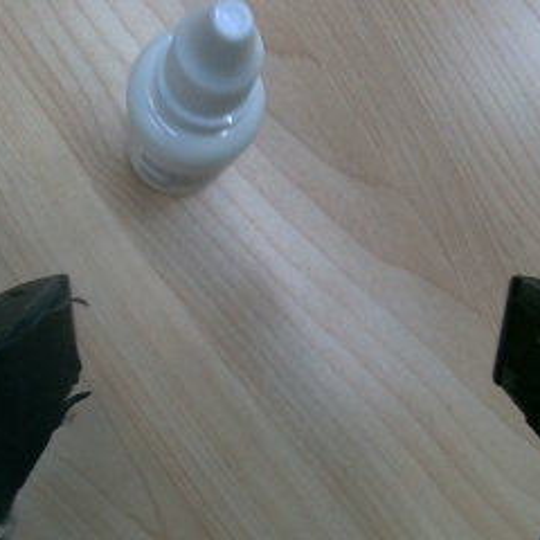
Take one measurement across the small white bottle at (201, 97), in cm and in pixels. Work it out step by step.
Actual span ≈ 3.0 cm
Opposite edges: (127, 97), (264, 97)
Span in the image = 264 - 127 = 137 px
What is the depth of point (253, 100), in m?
0.105
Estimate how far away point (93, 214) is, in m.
0.147
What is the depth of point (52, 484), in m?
0.144
